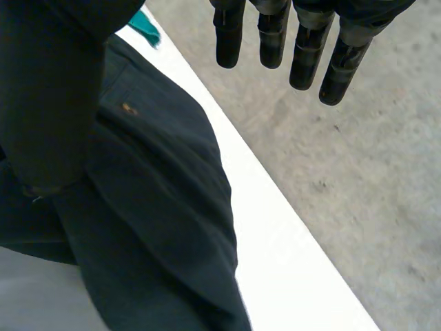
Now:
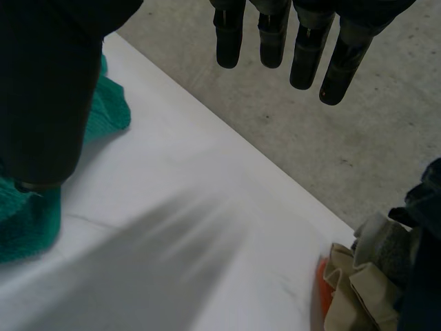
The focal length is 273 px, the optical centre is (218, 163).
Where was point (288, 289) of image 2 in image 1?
out of view
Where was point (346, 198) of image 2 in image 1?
[406, 321]
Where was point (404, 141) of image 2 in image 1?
out of view
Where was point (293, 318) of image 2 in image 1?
out of view
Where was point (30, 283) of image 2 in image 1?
out of view
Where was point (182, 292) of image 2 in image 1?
out of view
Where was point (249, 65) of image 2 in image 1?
[316, 122]
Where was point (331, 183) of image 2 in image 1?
[389, 292]
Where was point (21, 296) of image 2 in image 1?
out of view
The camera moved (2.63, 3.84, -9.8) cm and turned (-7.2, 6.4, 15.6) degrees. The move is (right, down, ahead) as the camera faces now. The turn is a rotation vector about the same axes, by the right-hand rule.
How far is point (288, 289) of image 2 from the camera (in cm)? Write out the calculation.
Match in image 1: out of view, so can't triangulate
Depth by eye ≈ 29.5 cm
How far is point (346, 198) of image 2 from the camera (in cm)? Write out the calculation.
Match in image 1: (406, 321)
Lens distortion: small
Corrected for the turn = (406, 321) rotated by (7.2, -6.4, -15.6) degrees = (383, 225)
Shift in x = 383 - 346 = 37 px
Pixels from centre = 383 - 218 = 165 px
Depth = (focal length × move right - pixels from centre × move ahead) / shift = (273 × 2.63 - 165 × (-9.8)) / 37 = (717.99 - (-1617)) / 37 = 2334.99 / 37 = 63.1 cm
